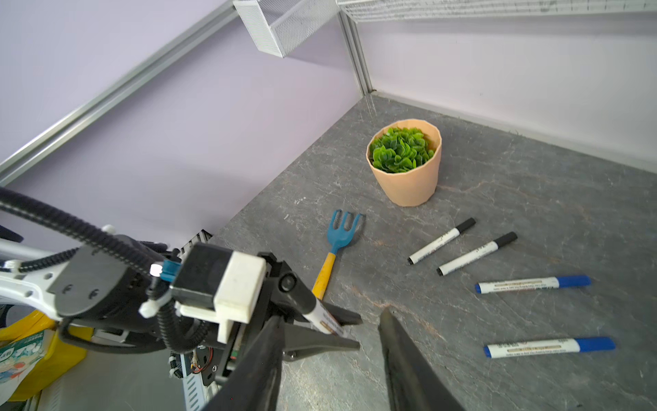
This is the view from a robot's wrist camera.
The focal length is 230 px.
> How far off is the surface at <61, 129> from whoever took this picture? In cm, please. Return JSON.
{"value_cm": 45.7}
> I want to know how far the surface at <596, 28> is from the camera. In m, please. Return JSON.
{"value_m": 0.337}
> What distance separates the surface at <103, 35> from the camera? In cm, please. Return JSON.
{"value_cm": 44.3}
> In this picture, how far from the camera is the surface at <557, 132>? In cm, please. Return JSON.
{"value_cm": 45.4}
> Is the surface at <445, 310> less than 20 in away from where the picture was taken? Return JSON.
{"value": true}
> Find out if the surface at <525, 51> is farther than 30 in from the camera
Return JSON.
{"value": false}
